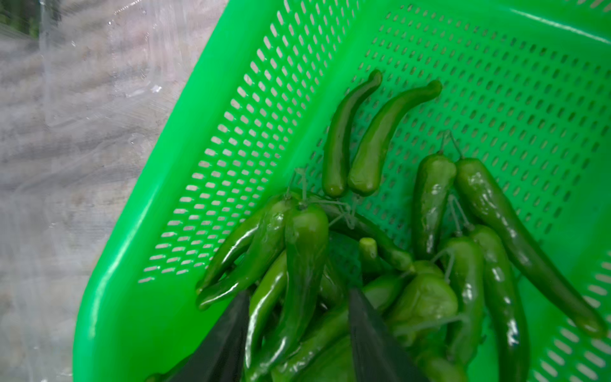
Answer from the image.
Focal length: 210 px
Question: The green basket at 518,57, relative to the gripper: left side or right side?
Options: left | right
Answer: right

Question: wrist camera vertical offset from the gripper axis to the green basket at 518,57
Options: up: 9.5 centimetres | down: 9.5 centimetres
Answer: up: 9.5 centimetres

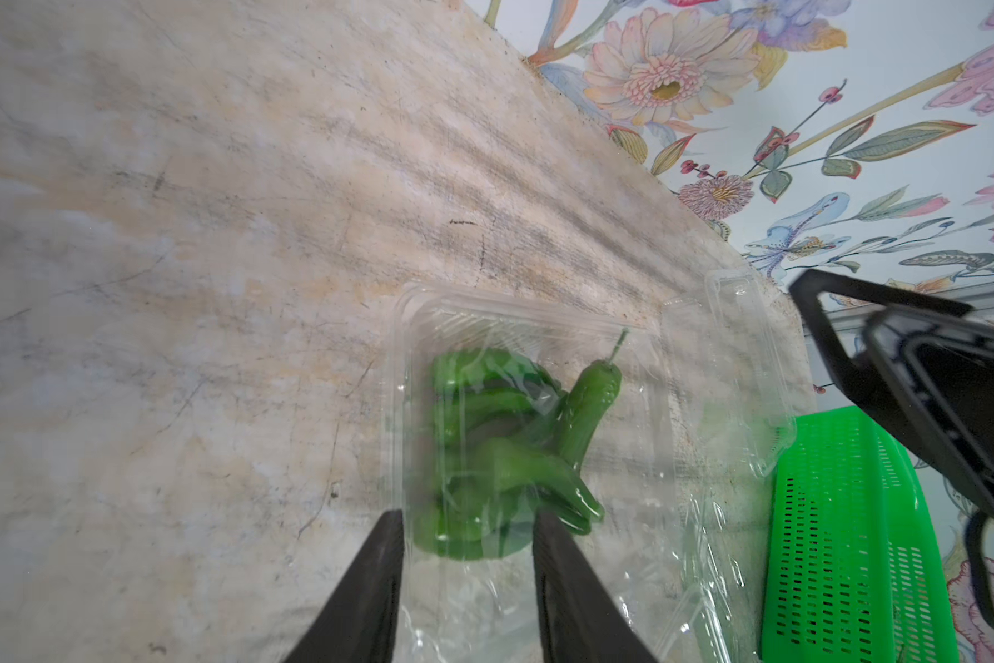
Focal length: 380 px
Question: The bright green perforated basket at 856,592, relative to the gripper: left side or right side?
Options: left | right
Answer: right

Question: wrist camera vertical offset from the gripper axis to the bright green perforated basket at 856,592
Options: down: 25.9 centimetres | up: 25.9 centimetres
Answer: down: 25.9 centimetres

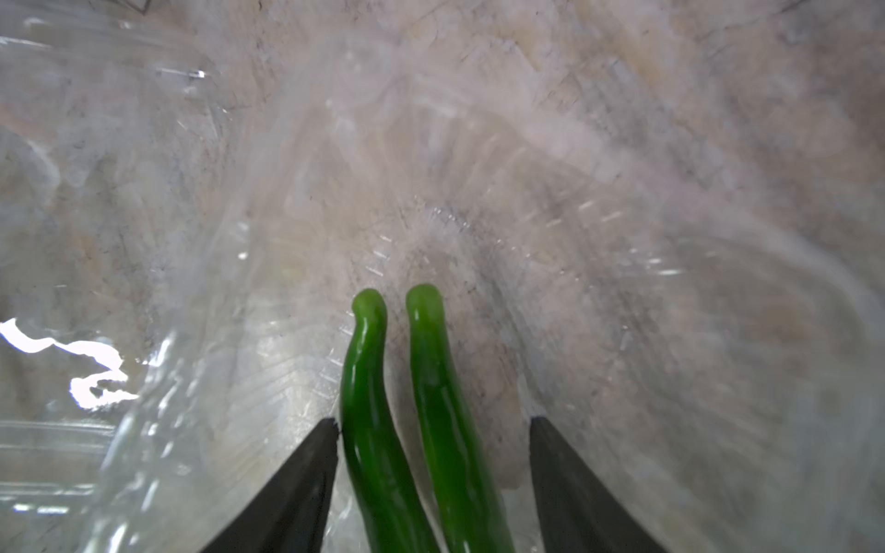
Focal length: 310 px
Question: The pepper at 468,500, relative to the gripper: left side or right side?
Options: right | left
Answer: right

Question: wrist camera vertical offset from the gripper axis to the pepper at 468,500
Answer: down: 0.9 centimetres

